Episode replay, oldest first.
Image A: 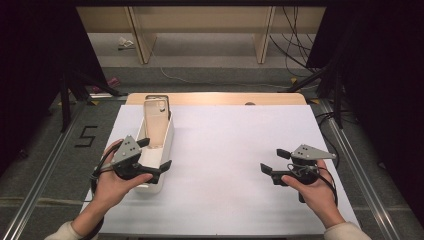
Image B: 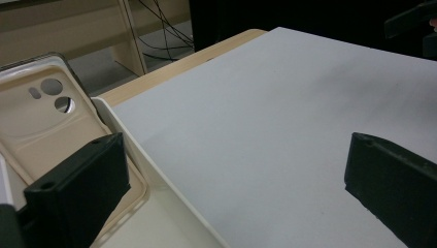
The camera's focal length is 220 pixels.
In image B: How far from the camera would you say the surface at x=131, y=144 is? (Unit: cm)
20.4 cm
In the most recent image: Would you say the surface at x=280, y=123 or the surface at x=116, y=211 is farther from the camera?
the surface at x=280, y=123
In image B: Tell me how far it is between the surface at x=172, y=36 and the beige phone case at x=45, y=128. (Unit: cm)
221.5 cm
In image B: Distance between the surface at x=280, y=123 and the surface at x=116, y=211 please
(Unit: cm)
24.7 cm
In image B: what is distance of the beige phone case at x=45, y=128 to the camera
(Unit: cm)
21.5 cm
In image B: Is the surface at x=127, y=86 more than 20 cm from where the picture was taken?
yes
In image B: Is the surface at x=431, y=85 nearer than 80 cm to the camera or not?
yes
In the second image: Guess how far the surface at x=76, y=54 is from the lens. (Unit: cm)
144.0 cm
